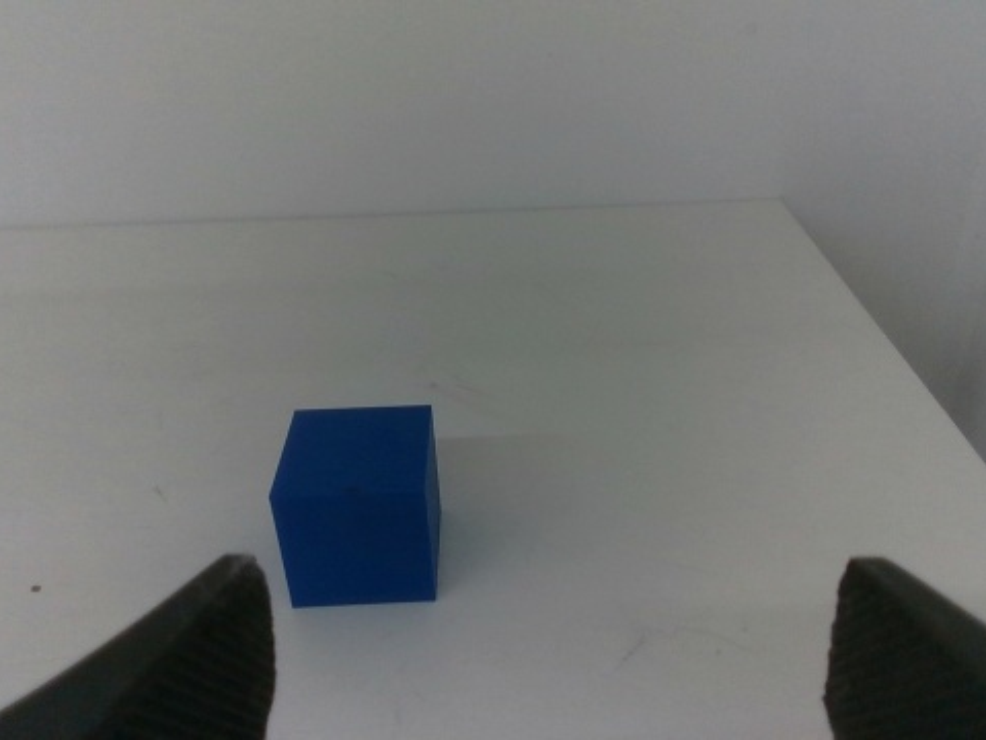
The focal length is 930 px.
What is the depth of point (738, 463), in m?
0.385
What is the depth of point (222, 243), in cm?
59.9
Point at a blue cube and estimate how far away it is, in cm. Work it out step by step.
Pixel: (356, 500)
Edge pixels: (349, 409), (360, 602)
Size in pixels = sqrt((360 - 349)^2 + (602 - 409)^2) = 193 px
Real size ≈ 6.7 cm
Depth = focal length * real size / size in pixels = 930 * 6.7 / 193 = 32.3 cm
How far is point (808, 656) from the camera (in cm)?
29.8
